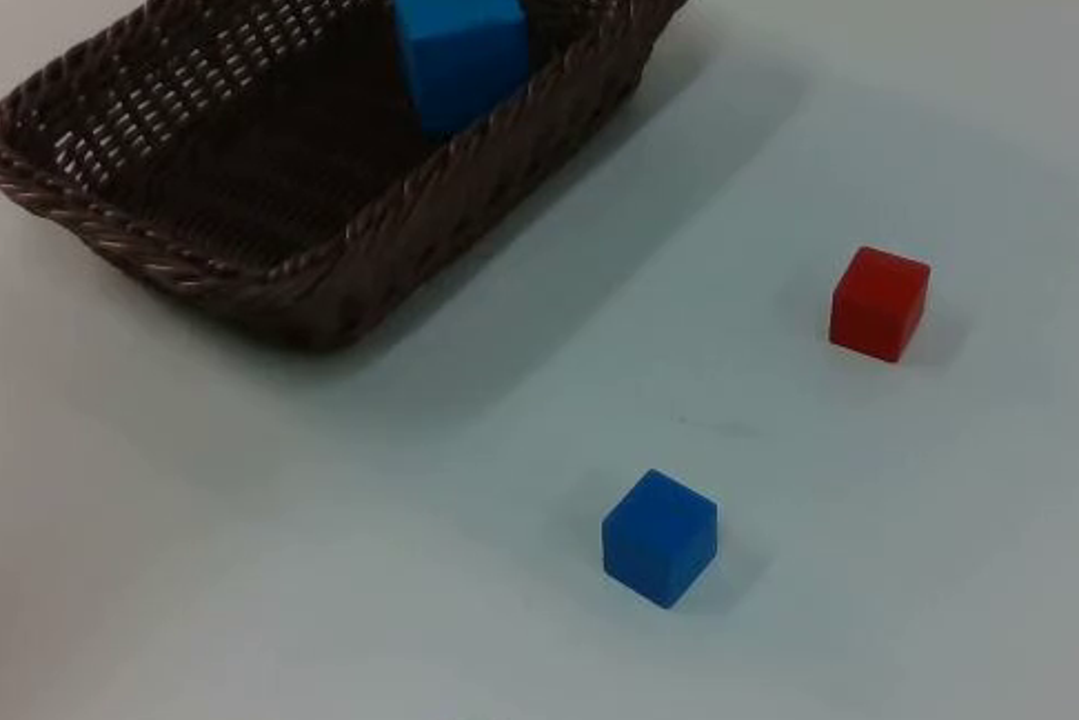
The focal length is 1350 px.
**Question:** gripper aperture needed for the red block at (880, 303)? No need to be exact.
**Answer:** ~35 millimeters

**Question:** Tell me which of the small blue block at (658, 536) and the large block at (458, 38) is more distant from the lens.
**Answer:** The large block

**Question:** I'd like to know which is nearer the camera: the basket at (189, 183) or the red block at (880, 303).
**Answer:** The red block

